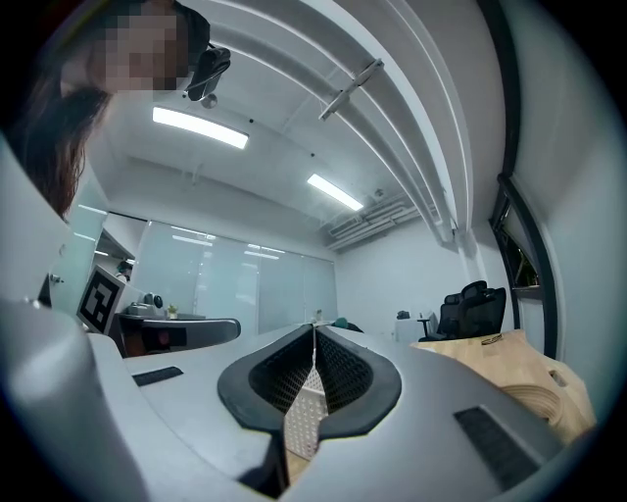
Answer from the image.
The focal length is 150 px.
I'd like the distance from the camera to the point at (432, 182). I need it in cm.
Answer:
102.5 centimeters.
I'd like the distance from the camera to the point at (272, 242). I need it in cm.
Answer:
322.2 centimeters.
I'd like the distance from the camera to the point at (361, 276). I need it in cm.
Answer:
370.4 centimeters.
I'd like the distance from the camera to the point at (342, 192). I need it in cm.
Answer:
228.9 centimeters.
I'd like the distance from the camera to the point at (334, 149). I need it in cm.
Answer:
205.8 centimeters.
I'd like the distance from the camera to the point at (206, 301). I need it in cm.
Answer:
209.1 centimeters.
